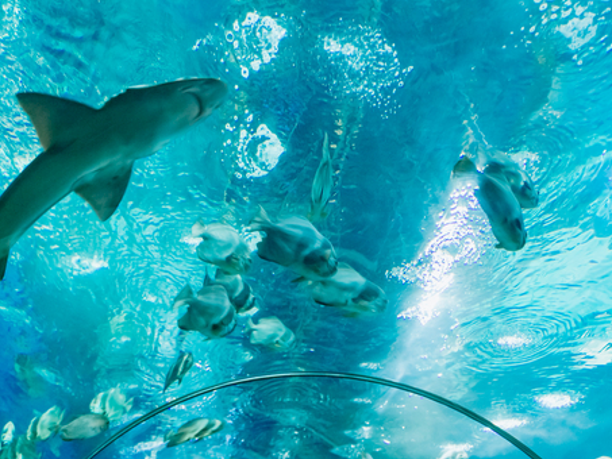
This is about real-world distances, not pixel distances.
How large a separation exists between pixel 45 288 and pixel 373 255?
4.16 metres

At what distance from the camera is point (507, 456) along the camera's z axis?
1346 cm

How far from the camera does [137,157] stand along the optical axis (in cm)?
280

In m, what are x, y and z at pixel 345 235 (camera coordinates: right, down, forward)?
(0.41, 0.10, 7.07)

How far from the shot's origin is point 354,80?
18.3 ft

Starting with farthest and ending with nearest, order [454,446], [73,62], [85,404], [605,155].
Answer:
[454,446] → [85,404] → [605,155] → [73,62]

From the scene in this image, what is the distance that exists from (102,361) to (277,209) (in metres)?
3.89

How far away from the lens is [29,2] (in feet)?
14.9

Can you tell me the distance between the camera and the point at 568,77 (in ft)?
19.1

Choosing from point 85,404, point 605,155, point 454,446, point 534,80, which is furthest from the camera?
point 454,446

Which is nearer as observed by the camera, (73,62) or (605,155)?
(73,62)

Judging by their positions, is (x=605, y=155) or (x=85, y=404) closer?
(x=605, y=155)

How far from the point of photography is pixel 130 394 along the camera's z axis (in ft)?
29.0

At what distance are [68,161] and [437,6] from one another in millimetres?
3699

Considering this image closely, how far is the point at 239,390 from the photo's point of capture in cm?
970

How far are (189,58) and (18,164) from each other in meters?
2.07

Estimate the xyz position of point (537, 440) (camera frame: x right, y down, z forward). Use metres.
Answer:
(4.97, 4.71, 13.24)

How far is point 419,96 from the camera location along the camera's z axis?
586 centimetres

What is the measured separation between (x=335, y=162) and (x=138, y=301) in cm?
330

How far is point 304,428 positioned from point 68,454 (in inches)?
175

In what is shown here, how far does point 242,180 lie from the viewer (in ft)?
20.2

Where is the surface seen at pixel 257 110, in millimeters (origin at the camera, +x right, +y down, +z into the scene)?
(-496, -1097, 5584)

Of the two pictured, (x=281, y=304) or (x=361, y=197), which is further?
(x=281, y=304)
